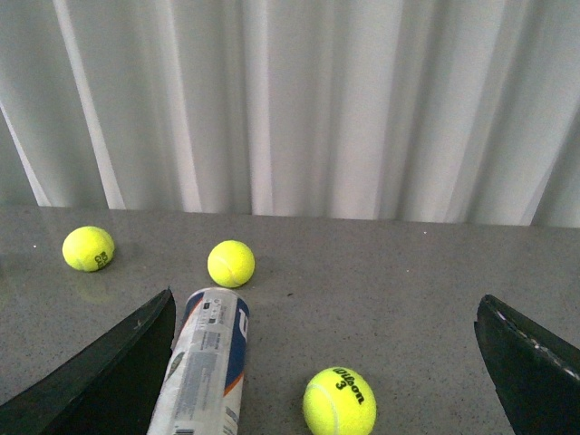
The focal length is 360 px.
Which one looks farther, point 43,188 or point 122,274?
point 43,188

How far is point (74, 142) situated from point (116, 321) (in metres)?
0.389

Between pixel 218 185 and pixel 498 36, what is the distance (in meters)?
0.523

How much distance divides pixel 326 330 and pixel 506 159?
0.483 metres

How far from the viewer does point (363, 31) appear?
0.545 meters

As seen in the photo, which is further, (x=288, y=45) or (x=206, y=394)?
(x=288, y=45)

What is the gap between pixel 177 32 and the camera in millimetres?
534

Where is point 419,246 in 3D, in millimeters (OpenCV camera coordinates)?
(225, 44, 629)

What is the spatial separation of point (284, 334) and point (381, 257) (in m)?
0.232

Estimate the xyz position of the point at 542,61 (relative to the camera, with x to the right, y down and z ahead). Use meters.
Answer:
(0.400, -0.255, 0.567)

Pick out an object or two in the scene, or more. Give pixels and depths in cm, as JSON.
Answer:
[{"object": "ball", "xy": [340, 401], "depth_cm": 30.9}, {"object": "tennis can", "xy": [207, 370], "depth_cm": 30.9}]

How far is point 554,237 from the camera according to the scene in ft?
2.180

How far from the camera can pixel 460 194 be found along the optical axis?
0.690 meters

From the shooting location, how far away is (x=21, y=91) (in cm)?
60.0

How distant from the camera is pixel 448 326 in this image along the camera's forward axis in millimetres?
467

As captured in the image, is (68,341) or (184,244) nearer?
(68,341)

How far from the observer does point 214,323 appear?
364mm

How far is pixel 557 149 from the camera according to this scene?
24.21 inches
